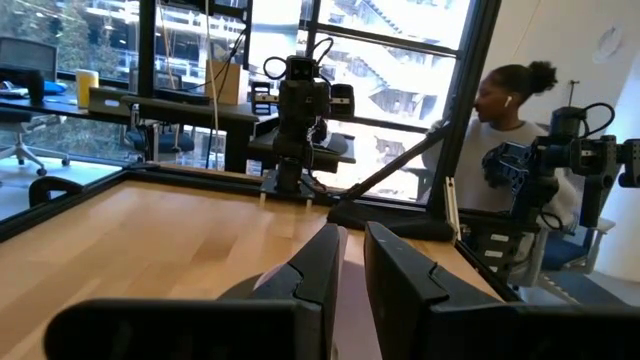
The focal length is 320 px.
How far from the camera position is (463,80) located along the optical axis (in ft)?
2.320

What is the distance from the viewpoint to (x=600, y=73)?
117.45 inches

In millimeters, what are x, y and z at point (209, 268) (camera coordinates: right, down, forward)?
(-158, 119, 450)

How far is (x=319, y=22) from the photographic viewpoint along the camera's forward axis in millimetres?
3249

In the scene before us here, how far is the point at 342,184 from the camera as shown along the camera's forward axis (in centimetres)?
103.5

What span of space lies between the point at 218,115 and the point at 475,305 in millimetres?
1069

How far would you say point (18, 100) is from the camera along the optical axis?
1812 millimetres

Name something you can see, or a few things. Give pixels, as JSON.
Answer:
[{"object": "person", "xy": [478, 168]}]

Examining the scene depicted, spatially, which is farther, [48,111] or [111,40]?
[111,40]

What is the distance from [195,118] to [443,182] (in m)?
0.778

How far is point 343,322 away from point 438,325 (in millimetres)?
362

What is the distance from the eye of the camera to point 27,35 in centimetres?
295.5

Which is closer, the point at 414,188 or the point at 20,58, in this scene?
the point at 414,188

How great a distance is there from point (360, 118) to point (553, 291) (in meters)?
2.284

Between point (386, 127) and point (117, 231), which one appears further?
point (386, 127)

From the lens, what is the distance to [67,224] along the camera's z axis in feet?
1.626

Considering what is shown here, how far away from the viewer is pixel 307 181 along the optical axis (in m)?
0.822

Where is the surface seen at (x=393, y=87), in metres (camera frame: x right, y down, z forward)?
(0.752, -1.025, 3.458)
